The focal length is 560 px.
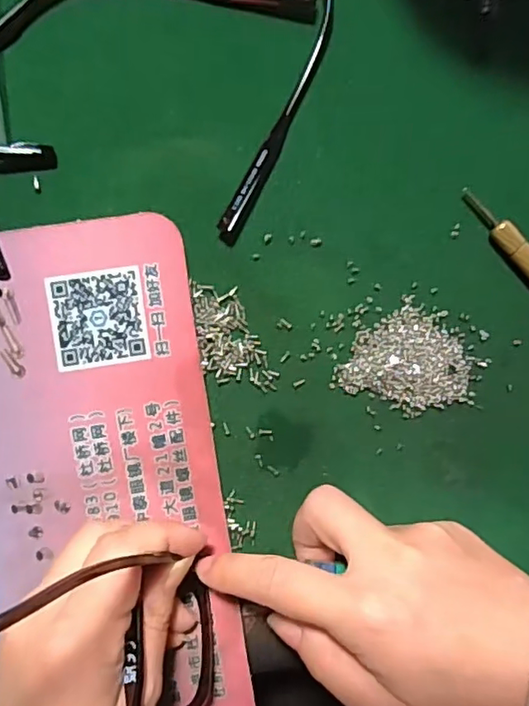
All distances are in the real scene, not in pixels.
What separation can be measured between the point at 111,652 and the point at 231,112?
0.213 metres

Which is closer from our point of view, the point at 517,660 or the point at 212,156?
the point at 517,660

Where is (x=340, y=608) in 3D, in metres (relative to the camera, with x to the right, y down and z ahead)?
(0.026, 0.087, 0.184)

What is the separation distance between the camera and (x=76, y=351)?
0.770 ft

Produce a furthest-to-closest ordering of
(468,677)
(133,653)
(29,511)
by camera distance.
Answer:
(29,511), (133,653), (468,677)

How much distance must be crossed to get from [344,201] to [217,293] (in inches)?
2.65

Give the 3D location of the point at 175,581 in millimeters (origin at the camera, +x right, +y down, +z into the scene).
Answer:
(-35, 89, 210)

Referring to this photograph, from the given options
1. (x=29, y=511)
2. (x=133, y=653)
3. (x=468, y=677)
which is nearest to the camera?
(x=468, y=677)

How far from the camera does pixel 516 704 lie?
16.6cm

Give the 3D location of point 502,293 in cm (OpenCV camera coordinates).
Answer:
(10.4, -2.5, 25.2)

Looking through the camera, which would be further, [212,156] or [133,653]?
[212,156]

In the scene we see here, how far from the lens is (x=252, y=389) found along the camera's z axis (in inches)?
9.60

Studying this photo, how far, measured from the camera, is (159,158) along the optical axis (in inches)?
9.58

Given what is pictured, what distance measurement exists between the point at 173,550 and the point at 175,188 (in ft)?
0.483

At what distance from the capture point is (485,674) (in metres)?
0.168

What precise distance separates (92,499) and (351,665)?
0.408ft

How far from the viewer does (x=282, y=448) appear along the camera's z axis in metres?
0.245

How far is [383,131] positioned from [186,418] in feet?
0.487

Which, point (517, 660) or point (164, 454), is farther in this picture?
point (164, 454)

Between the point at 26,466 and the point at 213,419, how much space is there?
82 mm

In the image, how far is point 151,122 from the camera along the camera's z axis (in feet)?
0.798

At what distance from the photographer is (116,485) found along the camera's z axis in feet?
0.778

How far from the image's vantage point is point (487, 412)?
25.2cm
